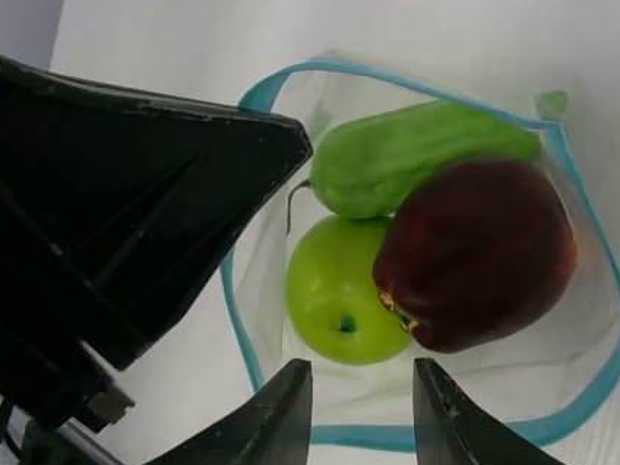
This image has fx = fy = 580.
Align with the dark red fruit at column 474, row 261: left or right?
Pretty sure it's right.

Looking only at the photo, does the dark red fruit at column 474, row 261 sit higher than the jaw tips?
Yes.

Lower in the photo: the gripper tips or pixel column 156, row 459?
Pixel column 156, row 459 is lower in the photo.

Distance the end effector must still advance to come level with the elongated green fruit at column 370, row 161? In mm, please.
About 127 mm along the axis.

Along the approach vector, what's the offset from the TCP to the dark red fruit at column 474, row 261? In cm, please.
Approximately 6.6 cm.

